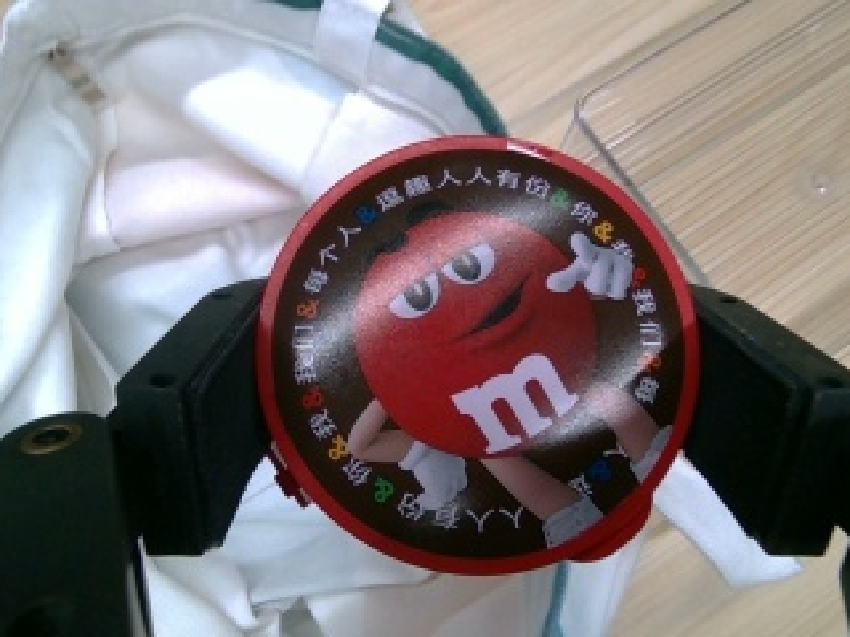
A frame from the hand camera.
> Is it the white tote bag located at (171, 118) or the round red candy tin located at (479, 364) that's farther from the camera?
white tote bag
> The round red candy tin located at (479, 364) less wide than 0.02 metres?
Nope.
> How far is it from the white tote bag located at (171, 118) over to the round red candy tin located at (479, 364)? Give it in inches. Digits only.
9.8
